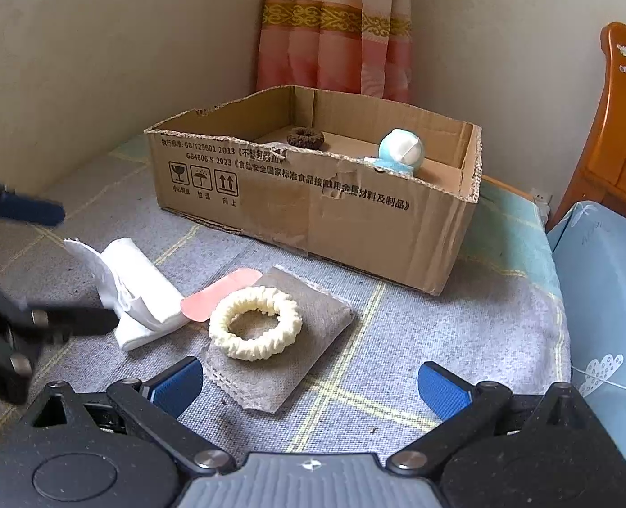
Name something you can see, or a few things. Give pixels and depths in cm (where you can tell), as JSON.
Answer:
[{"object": "grey cloth", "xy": [317, 336], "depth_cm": 17.5}, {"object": "pink strip", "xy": [220, 288]}, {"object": "wall", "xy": [75, 65], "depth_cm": 30.0}, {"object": "cardboard box", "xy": [324, 200], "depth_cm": 20.6}, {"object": "brown scrunchie", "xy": [305, 136], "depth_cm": 36.5}, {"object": "cream scrunchie", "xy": [255, 321], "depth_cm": 17.4}]

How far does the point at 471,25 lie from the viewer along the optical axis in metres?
0.763

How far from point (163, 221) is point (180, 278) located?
0.078 m

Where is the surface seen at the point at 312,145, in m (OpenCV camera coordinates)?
(0.000, -0.123, 0.364)

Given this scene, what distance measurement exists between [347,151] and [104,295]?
30.0 centimetres

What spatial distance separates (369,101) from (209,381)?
0.365 metres

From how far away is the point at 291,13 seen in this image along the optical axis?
60.9 centimetres

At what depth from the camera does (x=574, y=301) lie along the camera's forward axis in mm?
616

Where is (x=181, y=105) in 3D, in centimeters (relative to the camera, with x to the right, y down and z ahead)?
(-23.4, -27.1, 52.8)

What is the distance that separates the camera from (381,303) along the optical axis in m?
0.215

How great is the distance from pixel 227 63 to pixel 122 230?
1.682ft

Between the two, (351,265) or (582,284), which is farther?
(582,284)

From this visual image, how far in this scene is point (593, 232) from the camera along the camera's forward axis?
0.615 m

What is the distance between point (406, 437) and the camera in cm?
14.2

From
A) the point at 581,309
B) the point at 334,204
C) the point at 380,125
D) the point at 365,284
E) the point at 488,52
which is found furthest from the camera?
the point at 488,52

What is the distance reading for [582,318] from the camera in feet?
1.830

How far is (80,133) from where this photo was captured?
353mm

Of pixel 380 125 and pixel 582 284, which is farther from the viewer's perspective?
pixel 582 284
